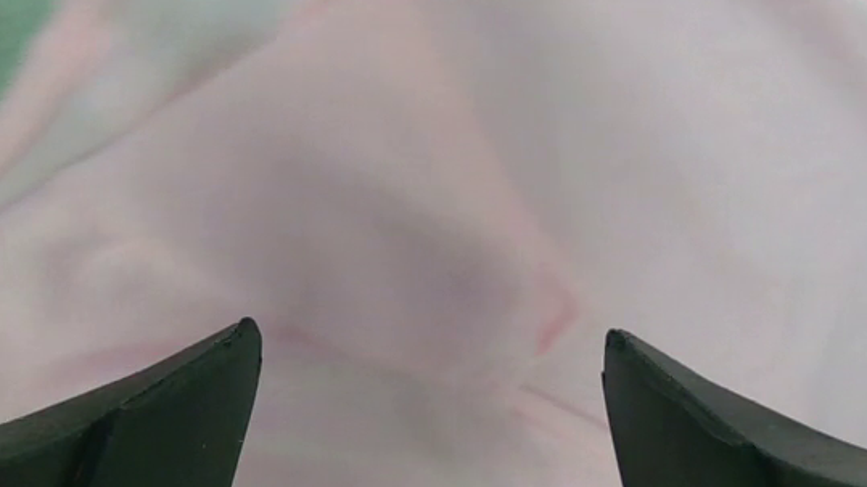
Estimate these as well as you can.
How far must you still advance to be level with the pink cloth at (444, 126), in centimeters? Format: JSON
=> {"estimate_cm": 11.1}
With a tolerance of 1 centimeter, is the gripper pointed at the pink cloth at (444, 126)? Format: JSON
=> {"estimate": false}
